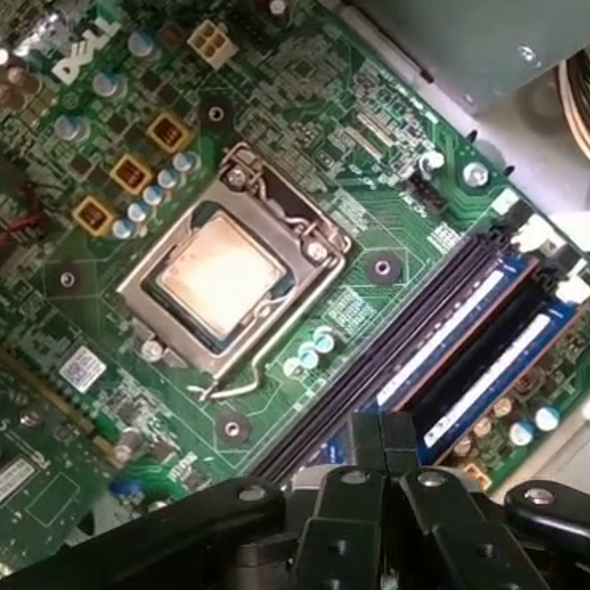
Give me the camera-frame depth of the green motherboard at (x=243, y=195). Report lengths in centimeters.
20.6 centimeters
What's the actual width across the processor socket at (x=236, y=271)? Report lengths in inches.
2.7 inches
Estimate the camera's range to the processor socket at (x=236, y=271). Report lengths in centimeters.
20.6 centimeters
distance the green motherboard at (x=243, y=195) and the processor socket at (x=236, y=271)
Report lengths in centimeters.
2.5 centimeters
